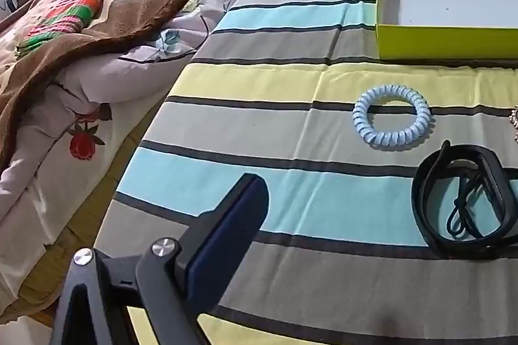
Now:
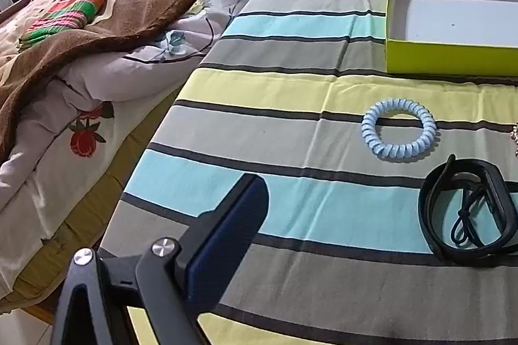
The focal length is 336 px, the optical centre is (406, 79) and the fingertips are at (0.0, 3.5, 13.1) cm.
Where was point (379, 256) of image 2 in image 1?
[372, 250]
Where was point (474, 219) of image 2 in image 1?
[472, 209]
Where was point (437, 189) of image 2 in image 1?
[432, 178]
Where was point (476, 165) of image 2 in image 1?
[473, 151]
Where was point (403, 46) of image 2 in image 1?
[395, 31]
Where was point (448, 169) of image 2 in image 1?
[442, 156]
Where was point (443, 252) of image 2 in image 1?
[439, 245]
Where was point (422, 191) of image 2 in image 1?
[416, 181]
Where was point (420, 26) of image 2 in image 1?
[414, 11]
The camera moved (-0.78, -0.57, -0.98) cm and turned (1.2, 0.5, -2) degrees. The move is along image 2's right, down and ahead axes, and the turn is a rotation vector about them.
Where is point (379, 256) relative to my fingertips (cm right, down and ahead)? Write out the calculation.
Match in image 1: (372, 250)
Lens distortion: too large to triangulate
Depth by eye ≈ 16.7 cm
Right of the camera ≈ -1.5 cm
Down from the camera ≈ 9.8 cm
Offset = (right, down, depth) − fingertips = (-1.5, 9.8, 16.7) − (0.0, 3.5, 13.1) = (-1.5, 6.3, 3.6) cm
Between the fingers? no
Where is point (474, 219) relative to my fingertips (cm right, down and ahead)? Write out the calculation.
Match in image 1: (472, 209)
Lens distortion: too large to triangulate
Depth by eye ≈ 18.6 cm
Right of the camera ≈ 4.1 cm
Down from the camera ≈ 8.4 cm
Offset = (right, down, depth) − fingertips = (4.1, 8.4, 18.6) − (0.0, 3.5, 13.1) = (4.1, 4.9, 5.5) cm
Between the fingers? no
